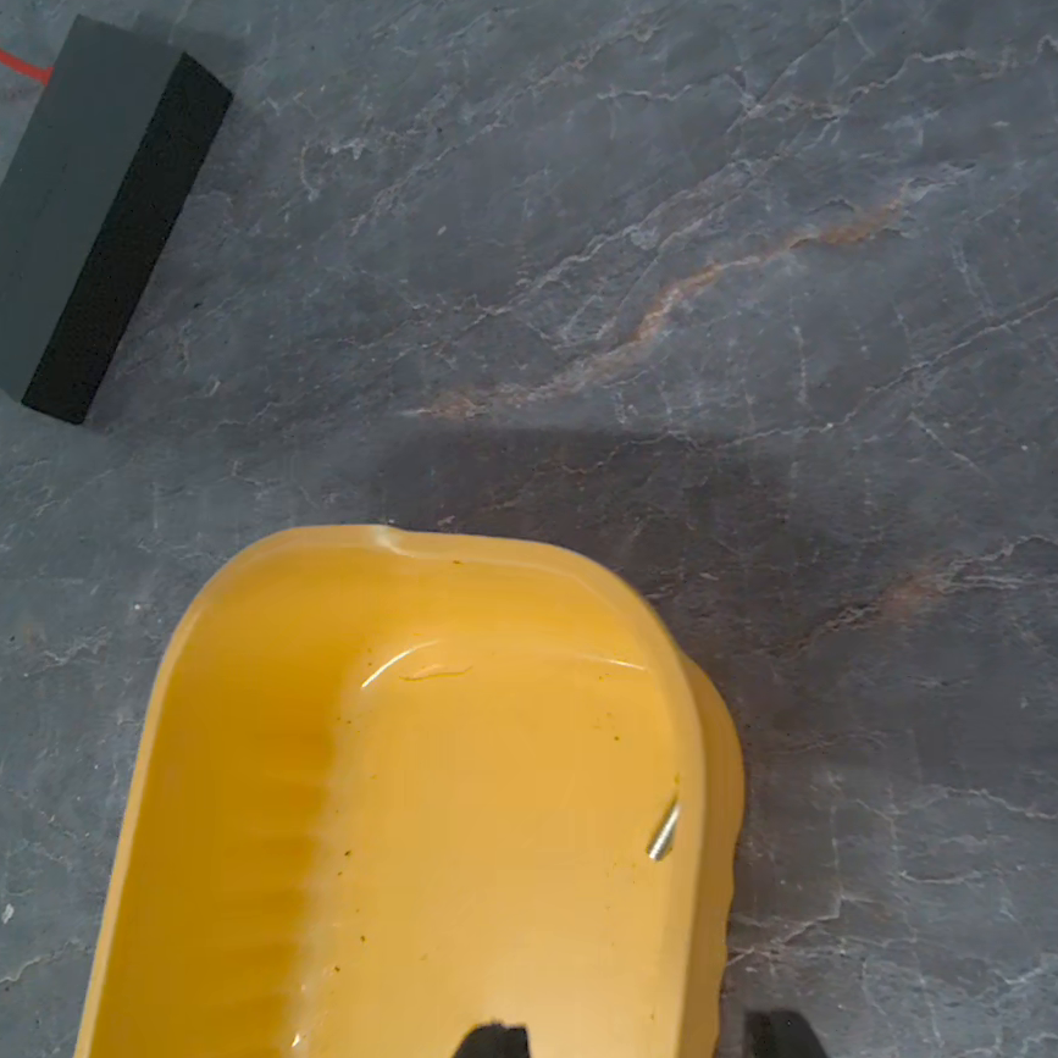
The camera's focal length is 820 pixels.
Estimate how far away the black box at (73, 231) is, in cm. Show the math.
Physical size ~ 16.0 cm
Edge pixels: (2, 387), (161, 42)
Size in pixels = sqrt((161 - 2)**2 + (387 - 42)**2) = 380 px
Distance from the camera = focal length * physical size / size in pixels = 820 * 16.0 / 380 = 34.5 cm
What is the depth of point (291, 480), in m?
0.319
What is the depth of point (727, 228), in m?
0.255
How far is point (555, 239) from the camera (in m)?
0.283
